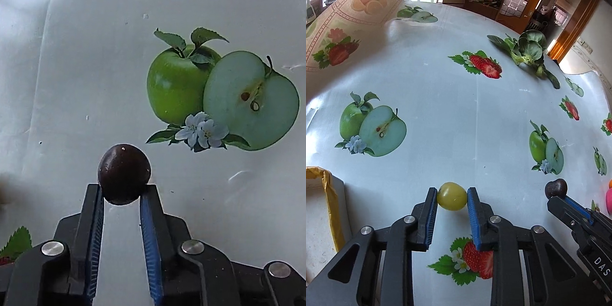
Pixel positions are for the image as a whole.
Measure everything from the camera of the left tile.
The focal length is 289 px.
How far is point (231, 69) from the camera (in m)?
0.160
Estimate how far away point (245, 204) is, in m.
0.129
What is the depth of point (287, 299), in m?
0.053
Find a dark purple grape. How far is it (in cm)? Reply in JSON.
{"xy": [124, 173], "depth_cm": 11.8}
